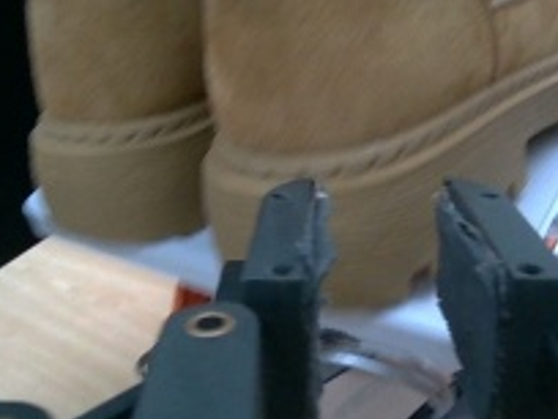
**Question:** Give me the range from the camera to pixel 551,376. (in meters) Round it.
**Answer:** ~0.07 m

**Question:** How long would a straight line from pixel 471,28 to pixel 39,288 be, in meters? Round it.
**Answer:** ~0.48 m

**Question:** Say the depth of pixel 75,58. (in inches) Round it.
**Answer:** ~9 in

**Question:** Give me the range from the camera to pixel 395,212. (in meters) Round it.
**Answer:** ~0.16 m

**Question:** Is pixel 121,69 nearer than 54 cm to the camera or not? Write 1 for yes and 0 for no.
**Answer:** 1

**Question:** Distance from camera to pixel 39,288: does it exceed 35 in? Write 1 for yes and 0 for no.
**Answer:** 0

